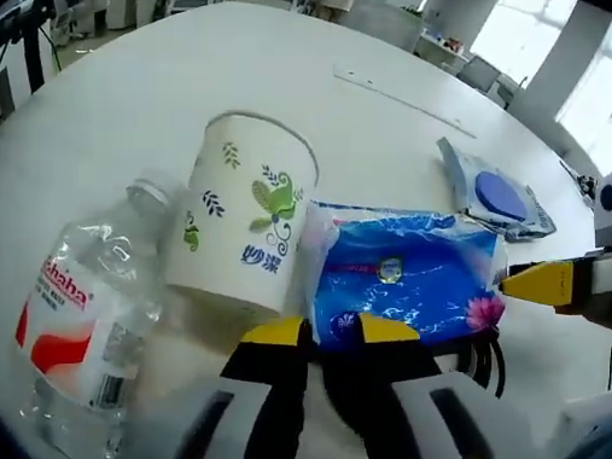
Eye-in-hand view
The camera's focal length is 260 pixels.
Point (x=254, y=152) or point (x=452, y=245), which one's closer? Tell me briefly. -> Between point (x=452, y=245) and point (x=254, y=152), the lens is nearest to point (x=254, y=152).
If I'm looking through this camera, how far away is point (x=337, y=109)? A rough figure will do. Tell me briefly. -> Looking through the camera, point (x=337, y=109) is about 11 in away.
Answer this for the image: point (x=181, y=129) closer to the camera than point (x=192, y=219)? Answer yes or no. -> no
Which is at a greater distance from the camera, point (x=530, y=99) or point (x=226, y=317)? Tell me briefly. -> Depth comparison of point (x=530, y=99) and point (x=226, y=317): the farther is point (x=530, y=99).
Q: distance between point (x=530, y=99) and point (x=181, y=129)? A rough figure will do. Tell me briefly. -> From point (x=530, y=99) to point (x=181, y=129) it is 130 in.
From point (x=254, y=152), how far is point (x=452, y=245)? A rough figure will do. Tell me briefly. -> Between point (x=254, y=152) and point (x=452, y=245), the distance is 5 in.
